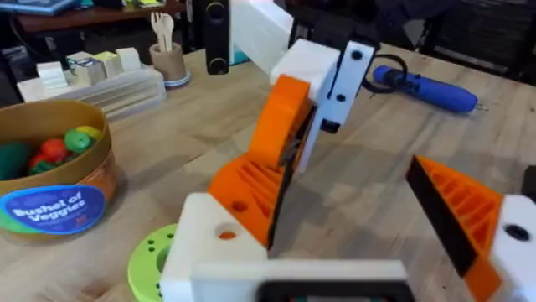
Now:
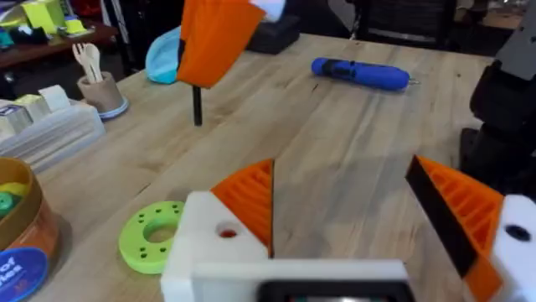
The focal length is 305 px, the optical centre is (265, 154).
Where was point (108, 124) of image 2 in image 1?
[170, 92]
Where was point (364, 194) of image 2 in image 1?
[411, 209]
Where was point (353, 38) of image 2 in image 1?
[419, 52]
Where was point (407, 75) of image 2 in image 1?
[475, 98]
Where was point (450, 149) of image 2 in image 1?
[511, 184]
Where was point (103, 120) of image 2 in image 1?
[166, 87]
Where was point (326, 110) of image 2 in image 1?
[382, 118]
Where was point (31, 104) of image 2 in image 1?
[108, 61]
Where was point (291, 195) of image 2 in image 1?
[336, 194]
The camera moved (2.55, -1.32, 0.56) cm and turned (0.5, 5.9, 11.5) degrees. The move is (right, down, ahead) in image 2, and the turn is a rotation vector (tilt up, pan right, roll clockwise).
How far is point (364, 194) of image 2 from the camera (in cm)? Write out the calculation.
Match in image 1: (411, 209)
Lens distortion: small
Corrected for the turn = (411, 209) rotated by (-0.5, -5.9, -11.5) degrees = (382, 183)
Parallax in x = 382 − 364 = 18 px
Pixels from centre = 382 − 265 = 117 px
Depth = (focal length × move right − pixels from centre × move ahead) ÷ parallax = (305 × 2.55 − 117 × 0.56) ÷ 18 = (777.75 − 65.52) ÷ 18 = 712.23 ÷ 18 = 39.6 cm
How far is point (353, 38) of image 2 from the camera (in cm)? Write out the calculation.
Match in image 1: (419, 52)
Lens distortion: small
Corrected for the turn = (419, 52) rotated by (-0.5, -5.9, -11.5) degrees = (360, 35)
Parallax in x = 360 − 353 = 7 px, too small to triangulate
Depth ≈ 183.5 cm
